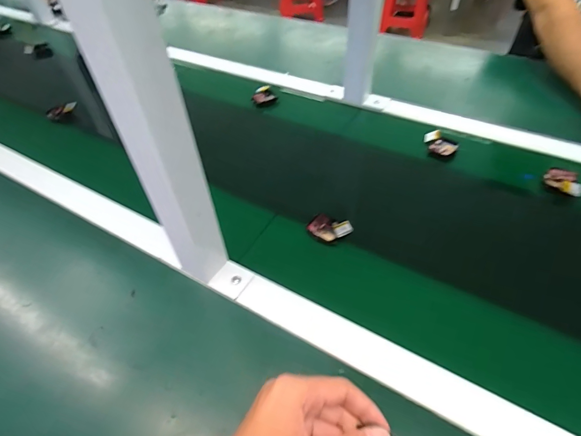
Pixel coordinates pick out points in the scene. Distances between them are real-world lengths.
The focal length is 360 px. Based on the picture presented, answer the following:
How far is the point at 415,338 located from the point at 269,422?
0.41 m

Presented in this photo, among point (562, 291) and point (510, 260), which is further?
point (510, 260)

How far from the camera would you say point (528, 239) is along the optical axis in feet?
1.74

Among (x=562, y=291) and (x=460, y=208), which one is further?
(x=460, y=208)

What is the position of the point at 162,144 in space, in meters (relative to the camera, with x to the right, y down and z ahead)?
(-0.099, -0.057, 0.277)

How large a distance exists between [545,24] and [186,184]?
0.78 meters

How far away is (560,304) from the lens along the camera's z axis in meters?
0.49

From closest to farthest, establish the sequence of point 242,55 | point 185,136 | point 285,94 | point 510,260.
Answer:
point 185,136
point 510,260
point 285,94
point 242,55

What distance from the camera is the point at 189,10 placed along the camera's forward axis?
1056 mm

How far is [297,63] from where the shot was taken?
87.9 centimetres

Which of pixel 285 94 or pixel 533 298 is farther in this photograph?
pixel 285 94

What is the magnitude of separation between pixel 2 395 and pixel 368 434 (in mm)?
354

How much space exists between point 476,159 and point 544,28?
0.36m

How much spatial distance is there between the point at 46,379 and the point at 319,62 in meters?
0.81

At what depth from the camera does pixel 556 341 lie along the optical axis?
0.48 metres

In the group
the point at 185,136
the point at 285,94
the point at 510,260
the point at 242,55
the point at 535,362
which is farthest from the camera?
the point at 242,55

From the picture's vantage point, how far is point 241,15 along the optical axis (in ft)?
3.34

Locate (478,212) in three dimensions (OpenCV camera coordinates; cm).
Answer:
(30.7, -0.9, 58.3)

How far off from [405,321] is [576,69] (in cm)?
52.1

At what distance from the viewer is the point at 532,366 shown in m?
0.49

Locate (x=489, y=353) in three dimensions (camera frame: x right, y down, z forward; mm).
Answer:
(296, 201, 531)

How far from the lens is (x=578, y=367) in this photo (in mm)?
458

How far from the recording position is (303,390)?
0.25 m
